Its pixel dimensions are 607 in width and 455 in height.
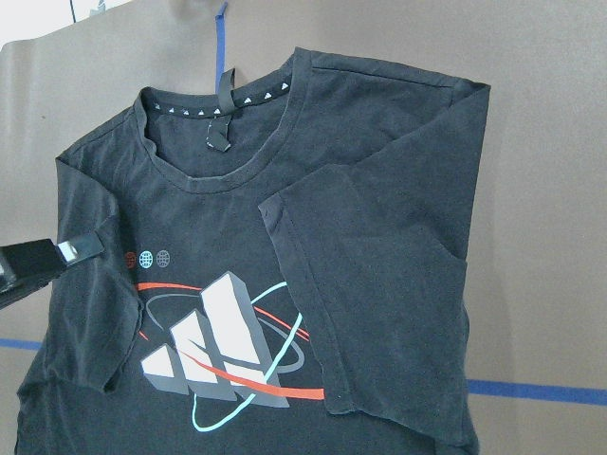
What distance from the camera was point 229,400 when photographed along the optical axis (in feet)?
1.28

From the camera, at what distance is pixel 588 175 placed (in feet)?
0.96

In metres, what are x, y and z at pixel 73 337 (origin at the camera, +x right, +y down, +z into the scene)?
(-0.256, 0.124, 0.484)

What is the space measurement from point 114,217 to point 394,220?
0.31 metres

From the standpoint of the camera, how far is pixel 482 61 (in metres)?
0.33

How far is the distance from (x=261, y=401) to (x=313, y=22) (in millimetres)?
340

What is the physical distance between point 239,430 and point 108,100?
386mm

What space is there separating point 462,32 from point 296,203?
0.617 ft

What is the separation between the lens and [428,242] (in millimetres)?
321

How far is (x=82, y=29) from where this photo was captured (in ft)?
1.78

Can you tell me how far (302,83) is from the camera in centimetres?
38.7

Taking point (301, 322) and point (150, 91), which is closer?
point (301, 322)

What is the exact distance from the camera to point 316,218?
1.204 ft

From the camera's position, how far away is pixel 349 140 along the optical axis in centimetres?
37.0

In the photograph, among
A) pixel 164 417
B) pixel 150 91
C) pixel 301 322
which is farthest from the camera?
pixel 150 91

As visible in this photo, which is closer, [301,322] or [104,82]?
[301,322]

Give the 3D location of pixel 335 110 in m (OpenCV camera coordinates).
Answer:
(0.026, -0.100, 0.378)

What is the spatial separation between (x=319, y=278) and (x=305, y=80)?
174mm

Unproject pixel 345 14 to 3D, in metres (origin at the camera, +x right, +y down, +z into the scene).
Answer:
(0.036, -0.186, 0.386)

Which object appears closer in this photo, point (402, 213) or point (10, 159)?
point (402, 213)

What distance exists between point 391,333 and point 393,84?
197 mm

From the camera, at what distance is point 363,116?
1.201 ft

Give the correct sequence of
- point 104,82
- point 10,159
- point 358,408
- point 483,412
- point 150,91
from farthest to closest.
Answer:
1. point 10,159
2. point 104,82
3. point 150,91
4. point 358,408
5. point 483,412
